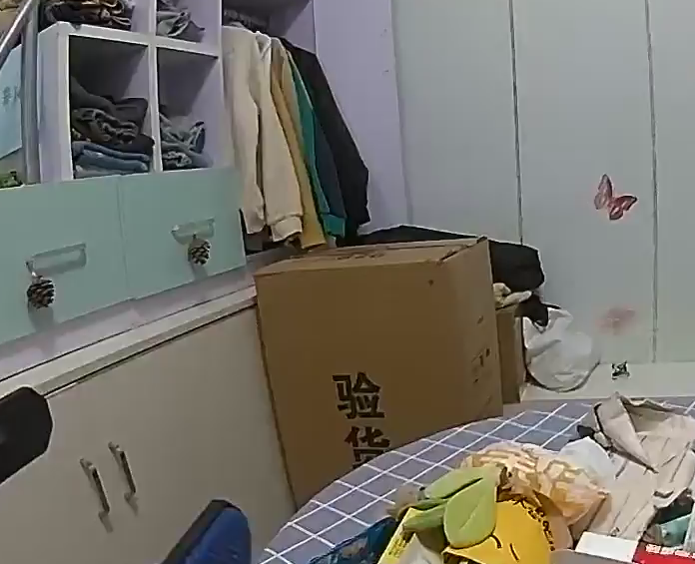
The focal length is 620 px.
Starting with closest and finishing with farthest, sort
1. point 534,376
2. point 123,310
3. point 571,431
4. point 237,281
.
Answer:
point 571,431, point 123,310, point 237,281, point 534,376

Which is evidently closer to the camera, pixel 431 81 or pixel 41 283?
pixel 41 283

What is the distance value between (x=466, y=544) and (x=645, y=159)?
1.549m

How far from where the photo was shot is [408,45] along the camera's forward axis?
181.9 centimetres

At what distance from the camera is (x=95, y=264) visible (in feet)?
3.531

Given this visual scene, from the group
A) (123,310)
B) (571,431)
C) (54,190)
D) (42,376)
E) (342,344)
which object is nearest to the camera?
(571,431)

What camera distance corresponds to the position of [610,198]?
164.9 cm

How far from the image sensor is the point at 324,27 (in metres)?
1.832

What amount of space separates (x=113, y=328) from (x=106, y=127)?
1.245 ft

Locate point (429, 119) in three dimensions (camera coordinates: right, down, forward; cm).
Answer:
(23.7, -49.9, 183.1)

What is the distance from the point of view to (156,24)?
1314 millimetres

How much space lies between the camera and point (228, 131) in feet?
4.755

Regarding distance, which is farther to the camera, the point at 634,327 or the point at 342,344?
the point at 634,327

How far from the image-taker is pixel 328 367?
1.286 m

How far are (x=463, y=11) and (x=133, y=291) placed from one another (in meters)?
1.260

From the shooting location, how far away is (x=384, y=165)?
6.040 feet

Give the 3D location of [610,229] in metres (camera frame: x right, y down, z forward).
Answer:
(0.753, -0.162, 1.663)

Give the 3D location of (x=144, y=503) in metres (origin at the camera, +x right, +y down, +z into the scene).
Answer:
(-0.378, 0.376, 1.006)

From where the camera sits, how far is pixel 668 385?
1.458 metres

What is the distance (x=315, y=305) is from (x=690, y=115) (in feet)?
3.845

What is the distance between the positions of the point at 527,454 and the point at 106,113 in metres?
1.031

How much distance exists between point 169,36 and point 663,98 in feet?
4.359

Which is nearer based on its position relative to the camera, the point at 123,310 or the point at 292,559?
the point at 292,559
